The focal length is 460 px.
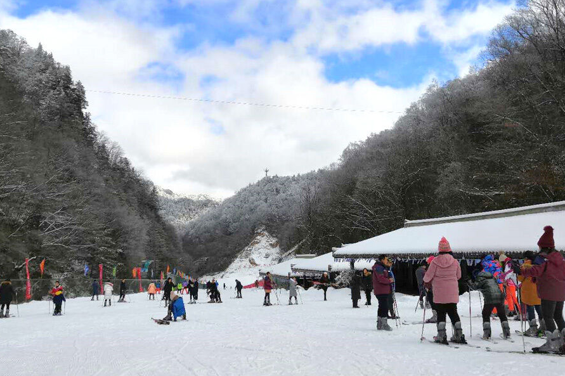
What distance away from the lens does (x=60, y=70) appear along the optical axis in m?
74.7

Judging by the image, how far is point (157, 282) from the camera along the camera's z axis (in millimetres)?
58736

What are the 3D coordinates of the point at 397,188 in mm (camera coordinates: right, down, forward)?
(12603, 7, 49637)

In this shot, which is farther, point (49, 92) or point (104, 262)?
point (49, 92)

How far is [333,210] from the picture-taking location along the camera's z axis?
6295 cm

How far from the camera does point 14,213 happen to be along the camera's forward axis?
33.3 metres

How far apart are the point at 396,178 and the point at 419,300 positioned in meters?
35.5

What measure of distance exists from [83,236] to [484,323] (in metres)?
42.5

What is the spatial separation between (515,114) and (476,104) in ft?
19.6

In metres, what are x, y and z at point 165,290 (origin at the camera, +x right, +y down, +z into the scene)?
(-5.82, 5.10, 22.79)

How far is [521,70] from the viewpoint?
38.8 m

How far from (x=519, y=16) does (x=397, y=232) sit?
97.6 feet

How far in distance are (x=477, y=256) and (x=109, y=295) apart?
65.4 ft

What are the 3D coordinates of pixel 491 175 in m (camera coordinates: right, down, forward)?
(15.60, -0.94, 33.96)

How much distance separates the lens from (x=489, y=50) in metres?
44.7

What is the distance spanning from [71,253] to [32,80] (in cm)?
3114

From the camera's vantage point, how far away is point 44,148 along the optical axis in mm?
42686

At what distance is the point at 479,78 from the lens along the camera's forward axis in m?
53.6

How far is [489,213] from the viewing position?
19.1 meters

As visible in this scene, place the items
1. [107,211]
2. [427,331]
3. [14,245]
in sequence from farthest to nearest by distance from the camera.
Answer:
[107,211] > [14,245] > [427,331]

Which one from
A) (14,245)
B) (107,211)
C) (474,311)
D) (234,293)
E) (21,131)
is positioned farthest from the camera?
(107,211)

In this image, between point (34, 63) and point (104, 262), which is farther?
point (34, 63)

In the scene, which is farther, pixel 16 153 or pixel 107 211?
pixel 107 211
